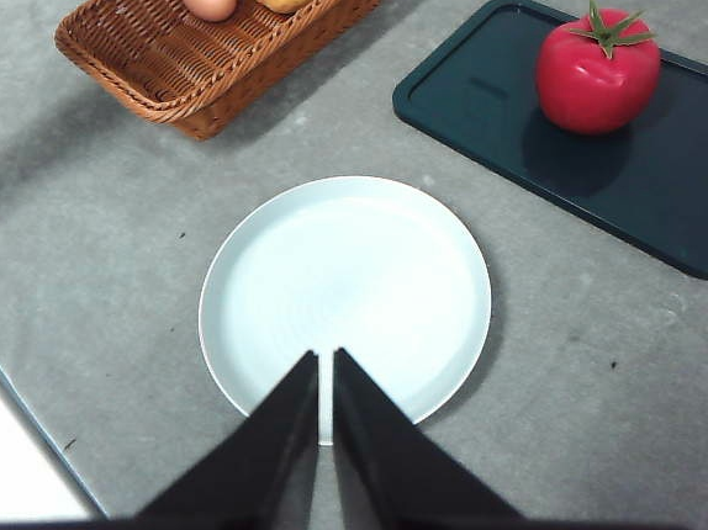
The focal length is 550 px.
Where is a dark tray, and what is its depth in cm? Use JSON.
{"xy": [498, 93], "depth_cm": 43.6}
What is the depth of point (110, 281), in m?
0.413
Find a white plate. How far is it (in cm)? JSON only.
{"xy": [344, 297], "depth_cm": 36.8}
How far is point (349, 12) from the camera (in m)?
0.491
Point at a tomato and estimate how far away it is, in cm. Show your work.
Pixel: (596, 70)
Opposite edges: (578, 132), (615, 11)
Size in the image = √((615 - 578)² + (132 - 11)²) = 127 px
True size ≈ 8.2 cm
Distance from the camera = focal length × true size / size in the image = 550 × 8.2 / 127 = 35.5 cm
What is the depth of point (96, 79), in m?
0.447
